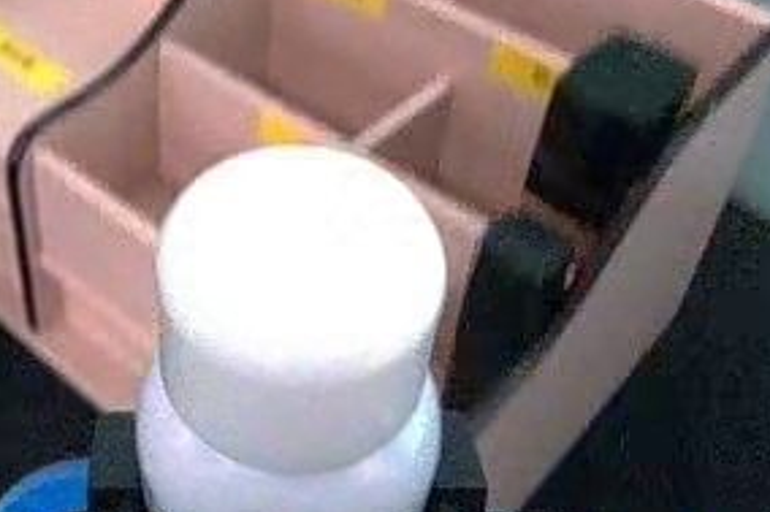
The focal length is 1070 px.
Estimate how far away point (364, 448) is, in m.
0.12
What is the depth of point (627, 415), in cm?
37.6
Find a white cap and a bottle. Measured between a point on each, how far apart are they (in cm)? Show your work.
White cap: at (302, 258), depth ~ 11.7 cm
Bottle: at (288, 399), depth ~ 11.4 cm
Offset across the image ~ 1.5 cm
Depth offset = 11.7 - 11.4 = 0.3 cm
Total distance = sqrt(offset across the image**2 + depth offset**2) = sqrt(1.5**2 + 0.3**2) = 1.5 cm
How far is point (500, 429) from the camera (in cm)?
26.9
